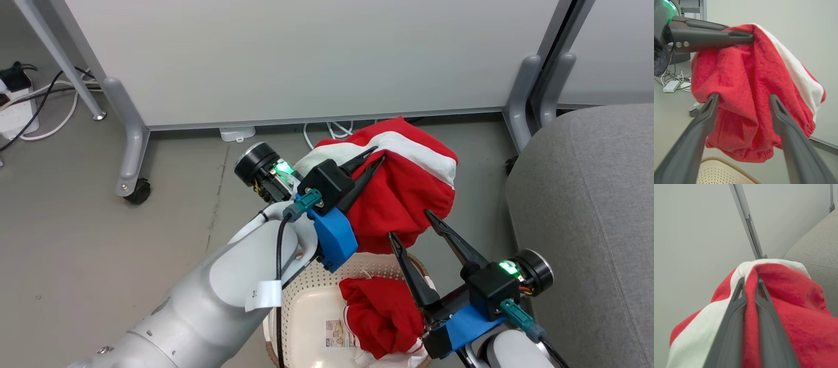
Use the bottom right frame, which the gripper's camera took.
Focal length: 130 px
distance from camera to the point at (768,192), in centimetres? Its depth is about 75.5 cm.
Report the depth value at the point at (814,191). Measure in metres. 1.043 m from the camera.
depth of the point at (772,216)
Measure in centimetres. Around 82.3 cm.
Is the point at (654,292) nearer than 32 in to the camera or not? yes
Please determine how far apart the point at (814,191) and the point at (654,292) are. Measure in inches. Around 51.5 in.
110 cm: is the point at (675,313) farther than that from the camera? no
